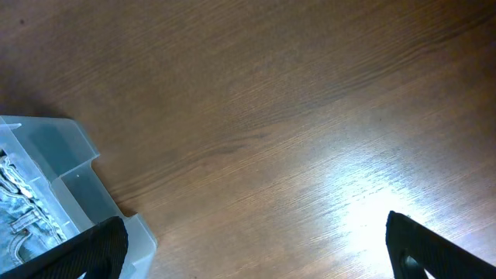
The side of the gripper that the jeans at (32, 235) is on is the left.
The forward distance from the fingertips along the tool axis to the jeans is 5.4 in.
